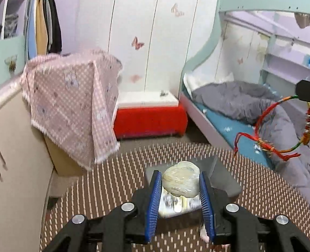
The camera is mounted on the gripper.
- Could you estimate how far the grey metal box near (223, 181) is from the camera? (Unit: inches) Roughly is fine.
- roughly 10 in
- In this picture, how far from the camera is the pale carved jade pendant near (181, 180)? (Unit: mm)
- roughly 118 mm
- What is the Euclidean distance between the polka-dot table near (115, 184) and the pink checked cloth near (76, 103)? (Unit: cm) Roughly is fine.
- roughly 73 cm
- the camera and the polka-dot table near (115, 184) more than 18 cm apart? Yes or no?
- yes
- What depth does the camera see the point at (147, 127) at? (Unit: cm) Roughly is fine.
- roughly 154 cm
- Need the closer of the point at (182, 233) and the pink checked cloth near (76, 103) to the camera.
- the point at (182, 233)
